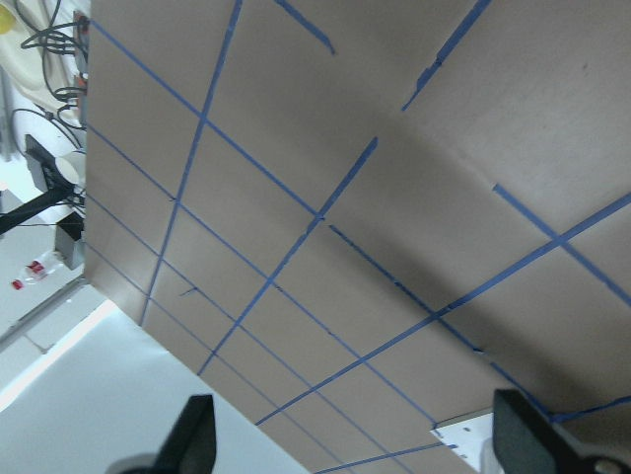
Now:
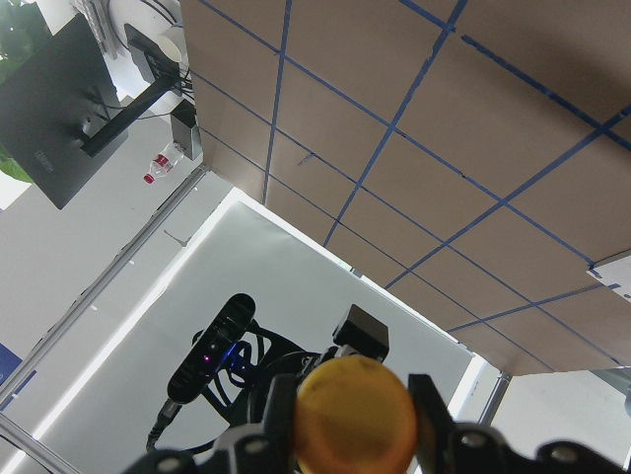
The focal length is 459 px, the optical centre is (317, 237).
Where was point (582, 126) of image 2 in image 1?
[420, 311]
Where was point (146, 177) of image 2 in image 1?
[14, 283]
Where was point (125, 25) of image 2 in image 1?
[27, 135]
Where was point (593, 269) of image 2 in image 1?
[435, 429]
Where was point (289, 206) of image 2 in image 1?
[167, 331]
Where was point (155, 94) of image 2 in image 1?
[45, 205]
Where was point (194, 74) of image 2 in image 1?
[89, 197]
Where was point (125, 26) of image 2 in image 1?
[26, 136]
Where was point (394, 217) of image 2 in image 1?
[268, 358]
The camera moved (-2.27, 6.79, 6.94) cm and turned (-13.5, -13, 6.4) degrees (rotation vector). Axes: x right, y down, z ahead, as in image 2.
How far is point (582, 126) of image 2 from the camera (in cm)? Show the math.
In image 1: (420, 311)
Lens distortion: small
Corrected for the turn = (420, 311) rotated by (13.5, 13, -6.4) degrees = (539, 184)
Shift in y = 184 − 126 = 58 px
Pixels from centre = 184 − 237 = -53 px
Depth = (focal length × move down − pixels from centre × move ahead) / shift = (459 × 6.79 − (-53) × 6.94) / 58 = (3116.61 − (-367.82)) / 58 = 3484.43 / 58 = 60.1 cm
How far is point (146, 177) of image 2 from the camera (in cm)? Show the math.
In image 1: (14, 283)
Lens distortion: small
Corrected for the turn = (14, 283) rotated by (13.5, 13, -6.4) degrees = (147, 200)
Shift in y = 200 − 177 = 23 px
Pixels from centre = 200 − 237 = -37 px
Depth = (focal length × move down − pixels from centre × move ahead) / shift = (459 × 6.79 − (-37) × 6.94) / 23 = (3116.61 − (-256.78)) / 23 = 3373.39 / 23 = 146.7 cm
